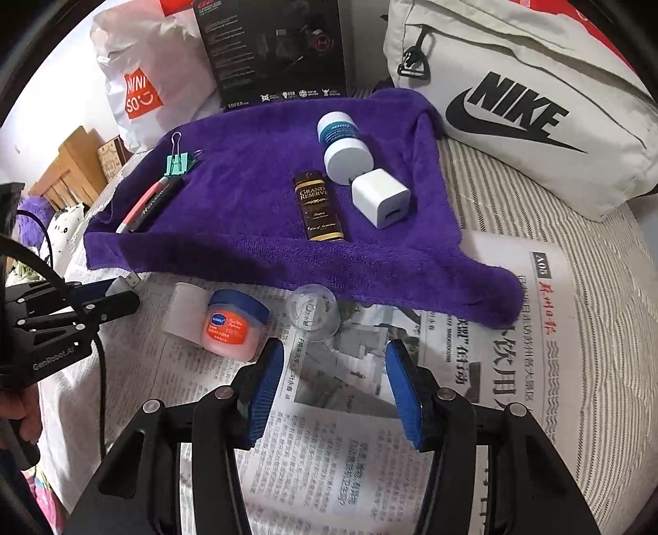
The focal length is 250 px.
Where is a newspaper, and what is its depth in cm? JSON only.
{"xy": [334, 463], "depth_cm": 9.9}
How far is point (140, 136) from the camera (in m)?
0.295
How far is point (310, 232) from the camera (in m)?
0.156
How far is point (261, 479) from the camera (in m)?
0.095
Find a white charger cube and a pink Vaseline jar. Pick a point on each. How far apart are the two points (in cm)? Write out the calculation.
White charger cube: at (380, 197), depth ≈ 14.3 cm
Pink Vaseline jar: at (236, 320), depth ≈ 12.4 cm
Offset across the image ≈ 10.5 cm
Depth offset = 14.3 - 12.4 = 1.9 cm
Distance = √(offset across the image² + depth offset²) = √(10.5² + 1.9²) = 10.7 cm
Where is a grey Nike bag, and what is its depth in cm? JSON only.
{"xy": [506, 97], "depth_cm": 14.2}
